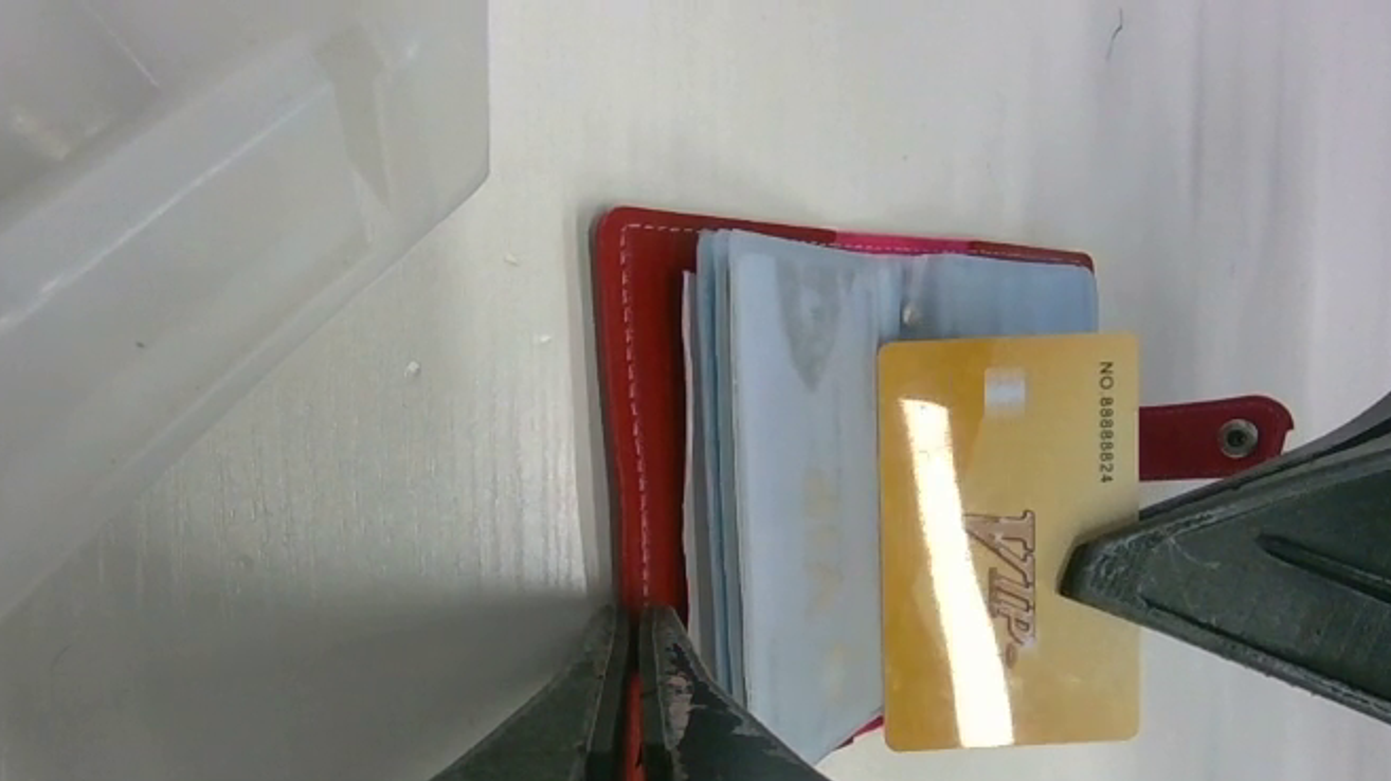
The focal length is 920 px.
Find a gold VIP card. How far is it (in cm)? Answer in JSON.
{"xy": [1008, 411], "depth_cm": 18.2}
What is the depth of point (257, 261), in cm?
8.0
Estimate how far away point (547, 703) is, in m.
0.099
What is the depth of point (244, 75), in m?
0.109
